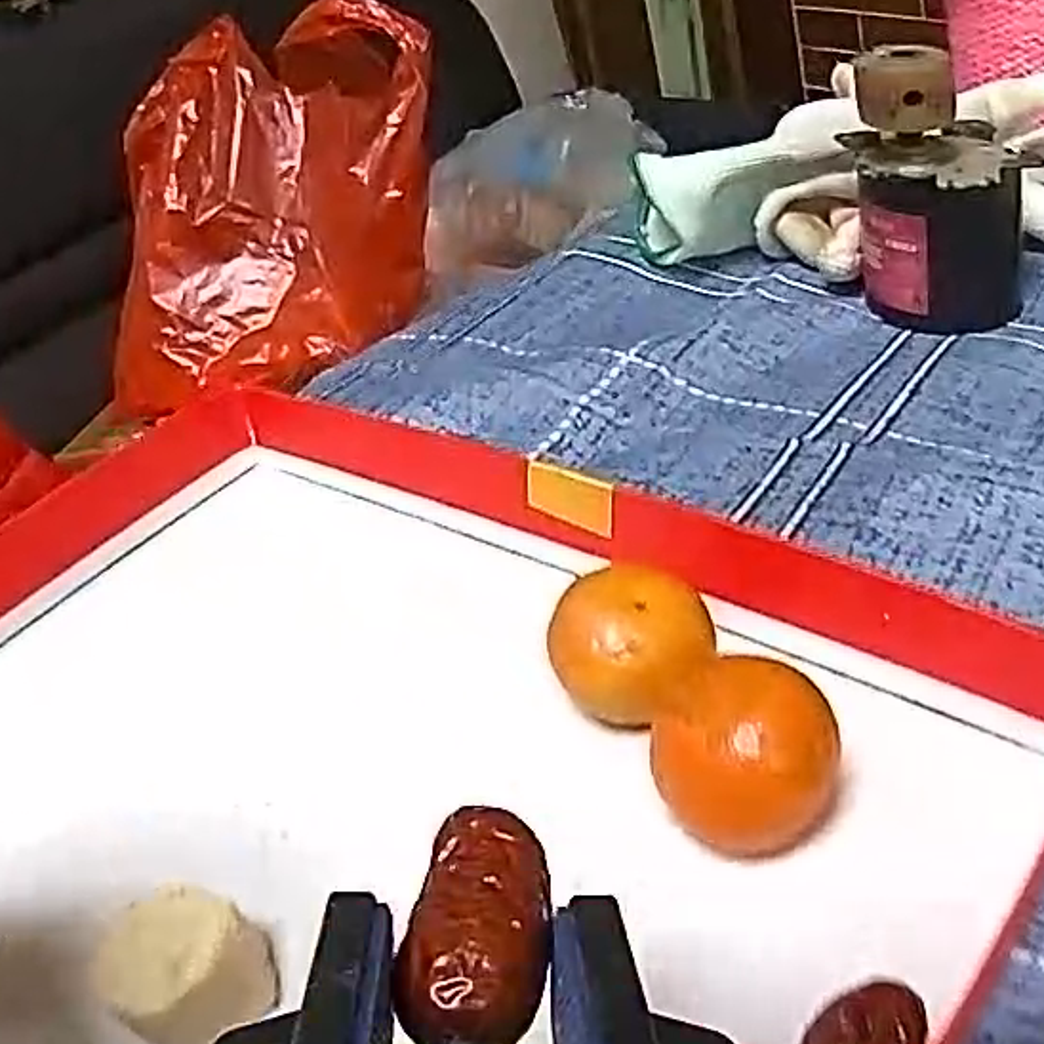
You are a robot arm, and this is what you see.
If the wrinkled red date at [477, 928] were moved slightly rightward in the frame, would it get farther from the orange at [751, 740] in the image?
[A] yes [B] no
[B] no
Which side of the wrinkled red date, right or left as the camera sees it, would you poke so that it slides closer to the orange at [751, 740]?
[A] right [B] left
[B] left
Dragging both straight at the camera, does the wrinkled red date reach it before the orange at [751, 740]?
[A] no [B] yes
[B] yes
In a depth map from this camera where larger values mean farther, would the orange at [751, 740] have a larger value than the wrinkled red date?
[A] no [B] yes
[B] yes
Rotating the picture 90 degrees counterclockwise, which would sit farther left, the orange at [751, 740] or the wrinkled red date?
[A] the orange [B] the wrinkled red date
[A] the orange
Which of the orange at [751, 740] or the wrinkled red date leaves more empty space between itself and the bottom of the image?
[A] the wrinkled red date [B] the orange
[B] the orange
